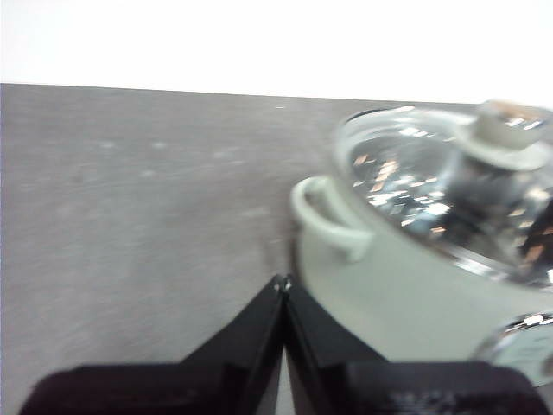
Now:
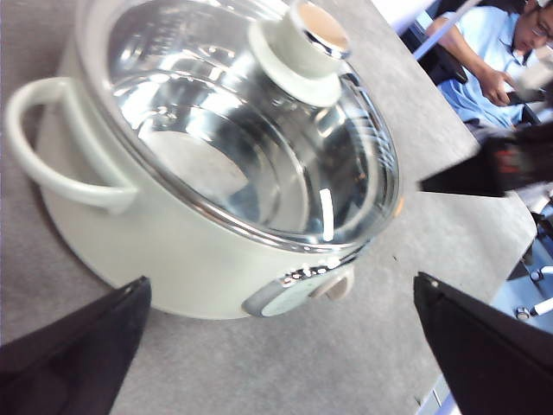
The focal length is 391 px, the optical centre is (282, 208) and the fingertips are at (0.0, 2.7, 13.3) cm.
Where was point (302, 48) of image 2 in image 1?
[500, 128]
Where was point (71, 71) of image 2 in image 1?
[328, 171]
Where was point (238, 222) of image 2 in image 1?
[465, 259]
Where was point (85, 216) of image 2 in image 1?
[331, 268]
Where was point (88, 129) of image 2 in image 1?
[341, 201]
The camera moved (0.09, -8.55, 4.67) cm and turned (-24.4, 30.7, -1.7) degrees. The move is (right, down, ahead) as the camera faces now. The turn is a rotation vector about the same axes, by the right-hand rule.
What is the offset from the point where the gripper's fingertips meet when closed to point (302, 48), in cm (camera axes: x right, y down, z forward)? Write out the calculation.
In image 1: (500, 128)
Lens distortion: small
Corrected for the turn = (500, 128) rotated by (24.4, -30.7, 1.7) degrees = (290, -46)
Disparity in y = -46 − 48 = -94 px
Pixels from centre = -46 − 208 = -254 px
Depth = (focal length × move down − pixels from centre × move ahead) / disparity = (391 × (-8.55) − (-254) × 4.67) / (-94) = (-3343.05 − (-1186.18)) / (-94) = -2156.87 / (-94) = 22.9 cm
Right of the camera = (x − centre x) × depth / focal length = (302 − 282) × 22.9 / 391 = 1.2 cm
Down from the camera = (y − centre y) × depth / focal length = (48 − 208) × 22.9 / 391 = -9.4 cm
From the fingertips = (right, down, depth) − fingertips = (1.2, -9.4, 22.9) − (0.0, 2.7, 13.3) = (1.2, -12.1, 9.6) cm
Is that point where the fingertips would close? no
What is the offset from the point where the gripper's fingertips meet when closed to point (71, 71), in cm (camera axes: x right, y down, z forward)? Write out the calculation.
In image 1: (328, 171)
Lens distortion: small
Corrected for the turn = (328, 171) rotated by (24.4, -30.7, 1.7) degrees = (98, -36)
Disparity in y = -36 − 71 = -107 px
Pixels from centre = -36 − 208 = -244 px
Depth = (focal length × move down − pixels from centre × move ahead) / disparity = (391 × (-8.55) − (-244) × 4.67) / (-107) = (-3343.05 − (-1139.48)) / (-107) = -2203.57 / (-107) = 20.6 cm
Right of the camera = (x − centre x) × depth / focal length = (71 − 282) × 20.6 / 391 = -11.1 cm
Down from the camera = (y − centre y) × depth / focal length = (71 − 208) × 20.6 / 391 = -7.2 cm
From the fingertips = (right, down, depth) − fingertips = (-11.1, -7.2, 20.6) − (0.0, 2.7, 13.3) = (-11.1, -9.9, 7.3) cm
Is that point where the fingertips would close? no
